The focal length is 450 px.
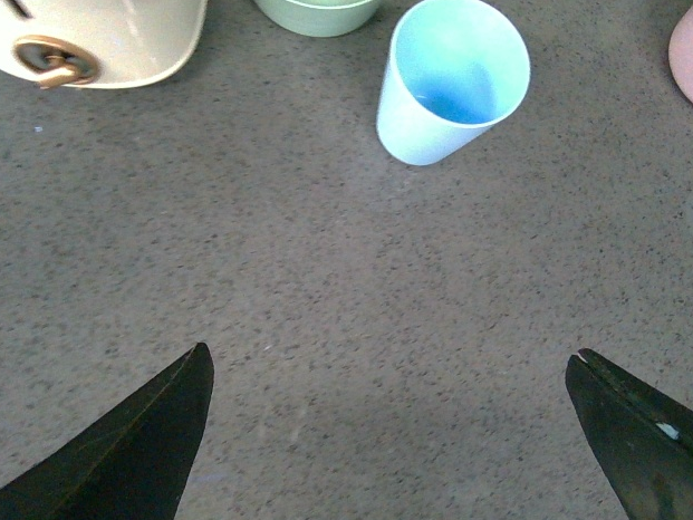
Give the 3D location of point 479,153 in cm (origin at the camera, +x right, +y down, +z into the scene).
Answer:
(9.6, -7.7, 32.4)

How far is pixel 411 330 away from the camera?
29.0 centimetres

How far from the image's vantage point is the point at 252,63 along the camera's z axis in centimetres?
30.9

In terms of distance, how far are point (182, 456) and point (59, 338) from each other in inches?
8.58

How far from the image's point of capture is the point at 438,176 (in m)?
0.315

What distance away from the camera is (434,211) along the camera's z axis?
1.015ft

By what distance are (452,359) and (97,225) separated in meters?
0.239

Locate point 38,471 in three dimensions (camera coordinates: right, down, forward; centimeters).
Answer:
(-4.4, 3.0, 6.2)

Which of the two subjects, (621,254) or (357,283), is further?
(621,254)

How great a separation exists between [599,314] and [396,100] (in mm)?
209

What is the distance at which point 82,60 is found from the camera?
24.2 cm

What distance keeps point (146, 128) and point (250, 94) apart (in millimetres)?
72

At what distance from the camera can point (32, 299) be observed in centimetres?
25.8

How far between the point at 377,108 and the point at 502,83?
0.299 ft

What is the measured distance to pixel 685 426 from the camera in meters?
0.072

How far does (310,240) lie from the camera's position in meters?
0.291

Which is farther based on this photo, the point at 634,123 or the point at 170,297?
the point at 634,123

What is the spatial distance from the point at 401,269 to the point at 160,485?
0.765 ft

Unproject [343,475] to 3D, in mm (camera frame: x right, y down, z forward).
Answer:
(-2, 131, 266)

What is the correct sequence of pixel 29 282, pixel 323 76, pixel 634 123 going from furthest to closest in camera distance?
pixel 634 123 → pixel 323 76 → pixel 29 282

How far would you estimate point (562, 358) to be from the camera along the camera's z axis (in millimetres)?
302

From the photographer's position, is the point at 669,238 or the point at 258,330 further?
the point at 669,238

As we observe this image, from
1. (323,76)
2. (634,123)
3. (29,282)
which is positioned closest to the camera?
(29,282)
